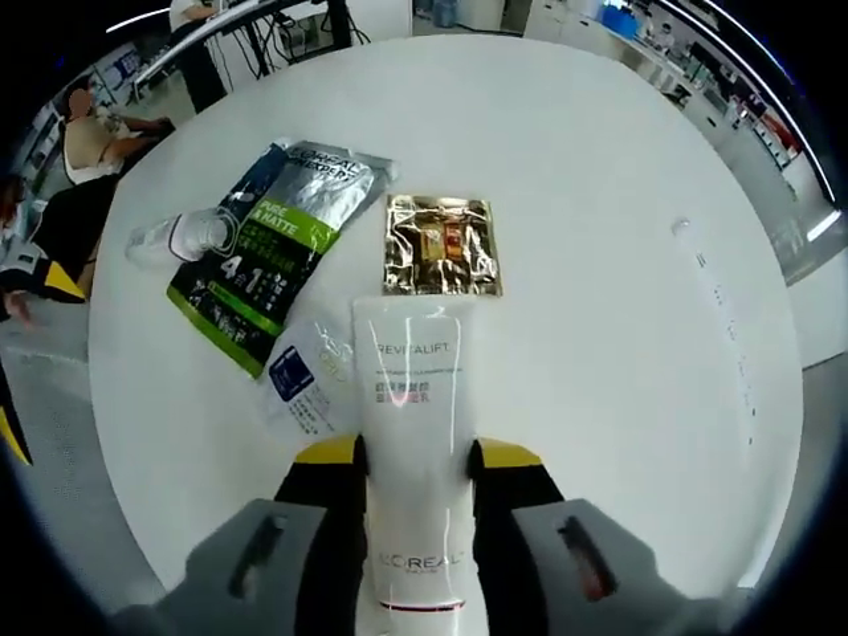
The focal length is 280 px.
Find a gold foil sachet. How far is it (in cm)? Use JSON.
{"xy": [443, 243], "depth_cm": 15.2}
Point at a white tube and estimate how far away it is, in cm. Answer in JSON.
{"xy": [414, 398], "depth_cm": 11.4}
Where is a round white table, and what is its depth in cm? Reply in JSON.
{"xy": [610, 239], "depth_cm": 16.0}
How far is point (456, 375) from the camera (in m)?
0.12
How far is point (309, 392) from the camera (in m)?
0.13
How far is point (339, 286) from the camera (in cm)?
14.3
